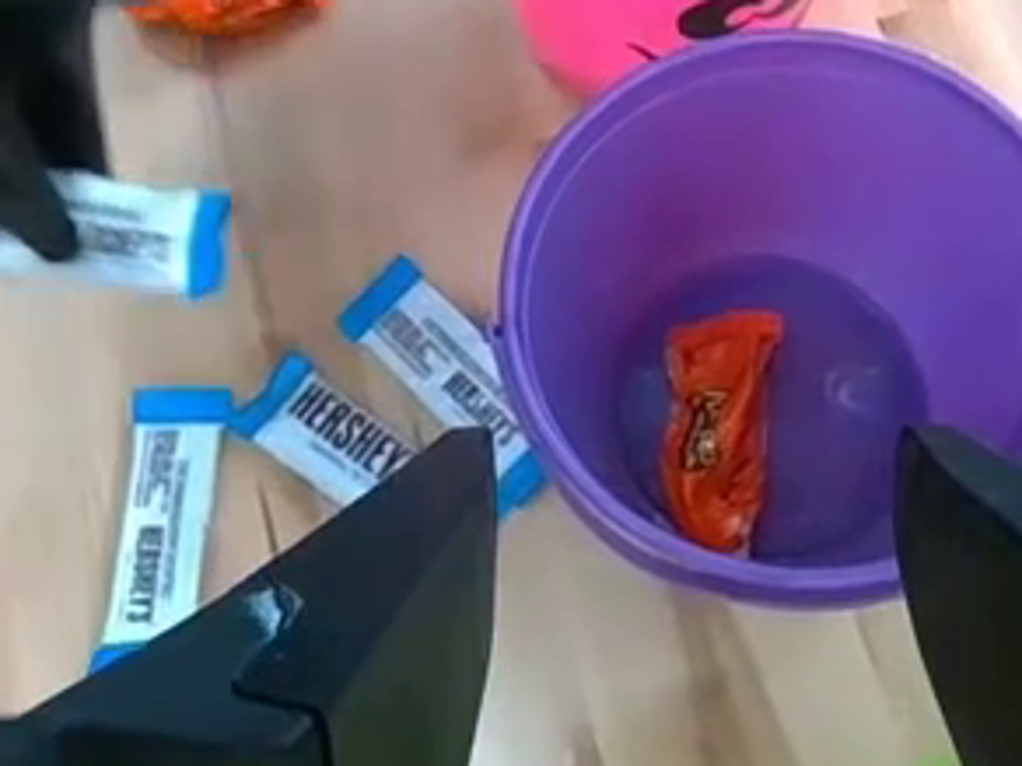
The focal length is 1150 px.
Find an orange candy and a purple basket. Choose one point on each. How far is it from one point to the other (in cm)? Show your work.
Orange candy: pixel (722, 424), depth: about 35.9 cm
Purple basket: pixel (799, 302), depth: about 39.3 cm
Gap across the image: about 4.8 cm
Depth gap = 39.3 - 35.9 = 3.4 cm
Straight-line distance = sqrt(gap across the image^2 + depth gap^2) = sqrt(4.8^2 + 3.4^2) = 5.9 cm
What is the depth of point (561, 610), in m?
0.365
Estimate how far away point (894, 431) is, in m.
0.379
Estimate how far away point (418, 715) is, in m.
0.074
